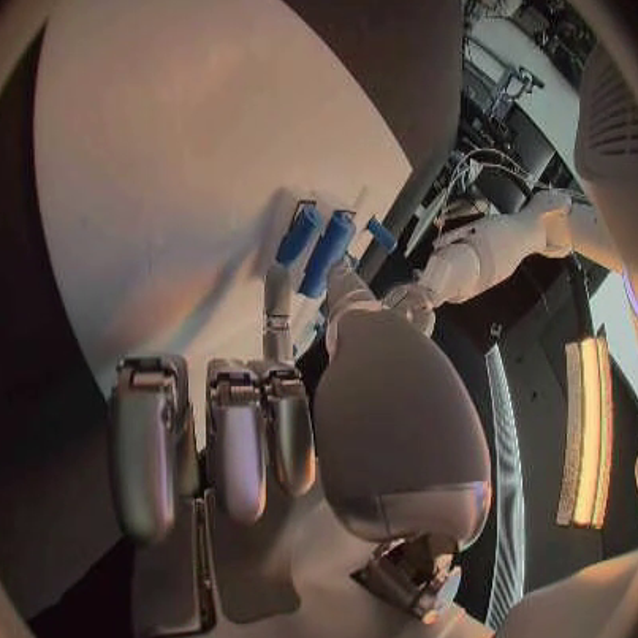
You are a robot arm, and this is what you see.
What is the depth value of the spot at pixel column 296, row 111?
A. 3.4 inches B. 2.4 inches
A.
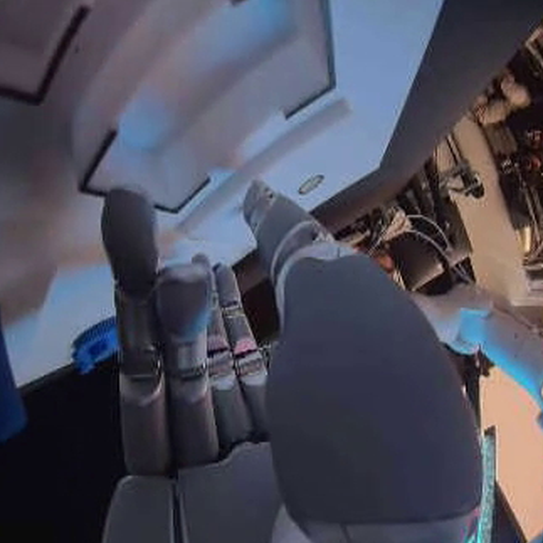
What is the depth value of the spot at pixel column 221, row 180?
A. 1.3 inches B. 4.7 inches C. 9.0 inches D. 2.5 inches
B.
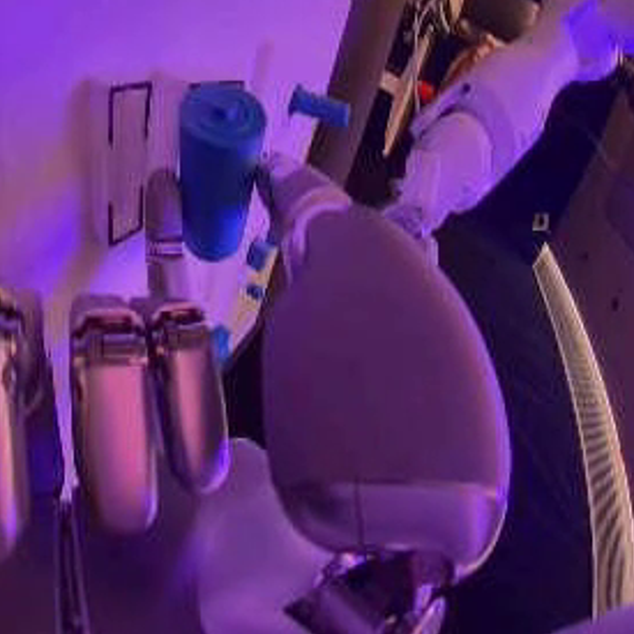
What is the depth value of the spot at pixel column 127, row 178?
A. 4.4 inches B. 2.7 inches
A.
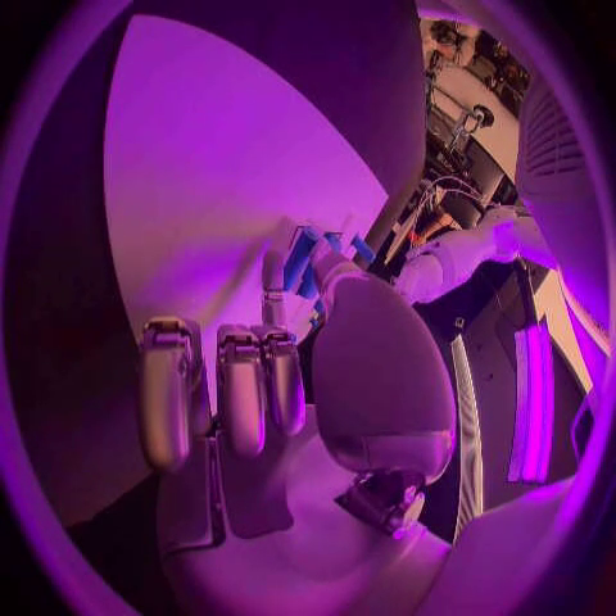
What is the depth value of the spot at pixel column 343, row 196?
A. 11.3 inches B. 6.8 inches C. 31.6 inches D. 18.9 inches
B.
